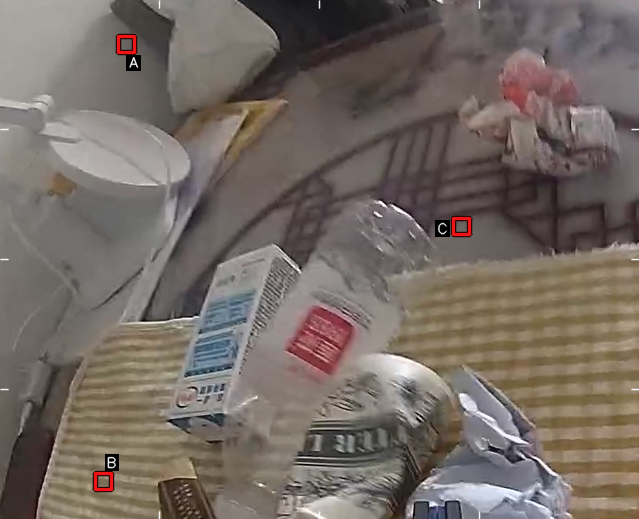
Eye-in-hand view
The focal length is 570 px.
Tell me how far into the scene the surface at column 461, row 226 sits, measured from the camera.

About 31.9 cm.

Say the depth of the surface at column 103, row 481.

Maybe 37.4 cm.

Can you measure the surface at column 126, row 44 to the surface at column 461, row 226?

Around 65.5 cm.

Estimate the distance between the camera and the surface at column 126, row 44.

76.4 cm from the camera.

